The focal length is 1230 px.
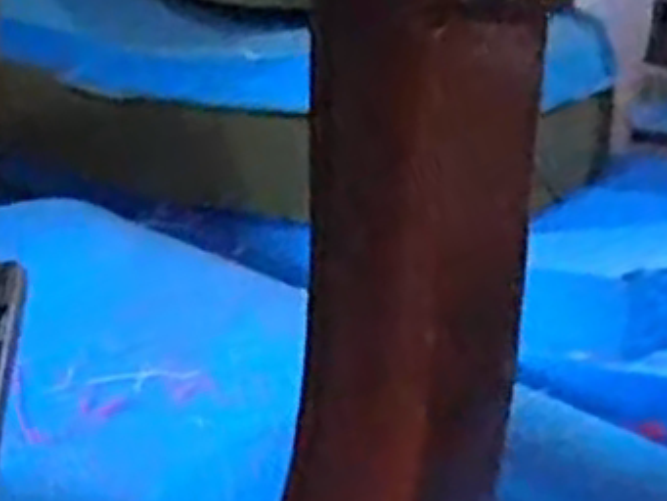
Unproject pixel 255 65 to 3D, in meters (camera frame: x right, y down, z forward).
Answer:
(-0.056, -0.127, 0.871)

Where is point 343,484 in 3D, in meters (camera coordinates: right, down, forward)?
(0.003, 0.070, 0.376)

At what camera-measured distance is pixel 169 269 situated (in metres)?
0.793

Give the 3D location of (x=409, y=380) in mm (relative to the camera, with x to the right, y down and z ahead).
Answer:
(21, 39, 376)

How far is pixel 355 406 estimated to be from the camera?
37.6cm

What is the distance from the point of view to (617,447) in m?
0.713

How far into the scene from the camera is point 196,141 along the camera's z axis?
35.29 inches

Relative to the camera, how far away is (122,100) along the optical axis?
89.3 cm

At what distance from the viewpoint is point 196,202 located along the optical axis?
91.9cm

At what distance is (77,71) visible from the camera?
900mm

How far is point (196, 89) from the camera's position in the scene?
0.882 meters

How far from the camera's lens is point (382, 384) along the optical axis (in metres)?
0.376
